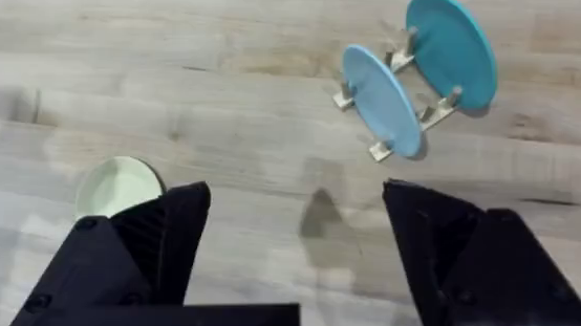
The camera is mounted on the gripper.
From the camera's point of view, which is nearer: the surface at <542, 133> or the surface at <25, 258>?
The surface at <542, 133>
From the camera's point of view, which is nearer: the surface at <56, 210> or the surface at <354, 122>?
The surface at <354, 122>
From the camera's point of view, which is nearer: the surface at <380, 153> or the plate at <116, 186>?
The surface at <380, 153>
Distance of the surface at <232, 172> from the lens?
About 17.3 inches
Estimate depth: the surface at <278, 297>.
About 16.3 inches
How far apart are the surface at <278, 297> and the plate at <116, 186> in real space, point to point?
About 9.3 inches
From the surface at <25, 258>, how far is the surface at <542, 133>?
About 24.0 inches
